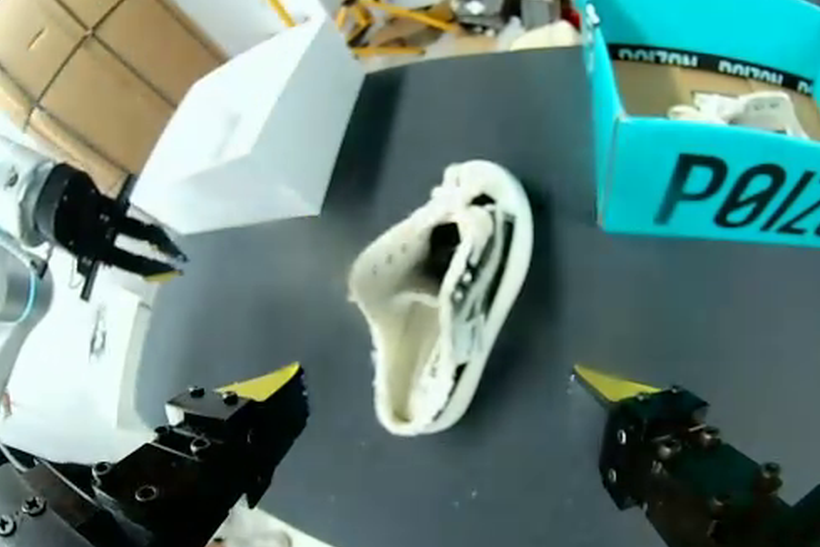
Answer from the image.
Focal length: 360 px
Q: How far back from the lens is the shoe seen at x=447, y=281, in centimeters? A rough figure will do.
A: Roughly 24 cm from the viewpoint.
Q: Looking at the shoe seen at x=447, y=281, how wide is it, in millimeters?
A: The shoe seen at x=447, y=281: about 136 mm.
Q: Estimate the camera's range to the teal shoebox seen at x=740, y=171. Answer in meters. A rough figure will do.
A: The camera is 0.18 m from the teal shoebox seen at x=740, y=171.
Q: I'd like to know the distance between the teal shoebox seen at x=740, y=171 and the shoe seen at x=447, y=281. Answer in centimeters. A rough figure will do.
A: Somewhere around 23 cm.
